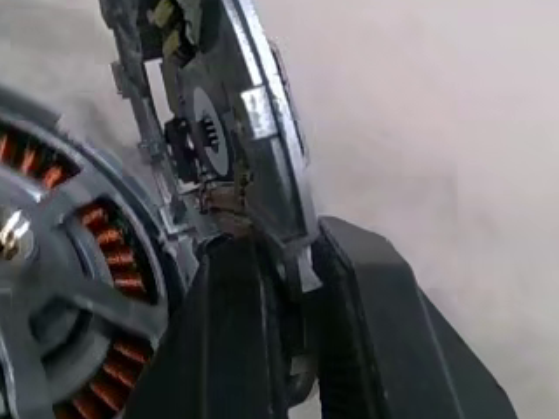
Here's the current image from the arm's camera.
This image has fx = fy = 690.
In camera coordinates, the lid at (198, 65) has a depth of 10 cm.
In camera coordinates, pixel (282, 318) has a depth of 9 cm.
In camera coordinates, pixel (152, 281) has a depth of 14 cm.
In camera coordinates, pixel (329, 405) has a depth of 7 cm.
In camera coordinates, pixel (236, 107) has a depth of 8 cm.
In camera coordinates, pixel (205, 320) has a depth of 7 cm.
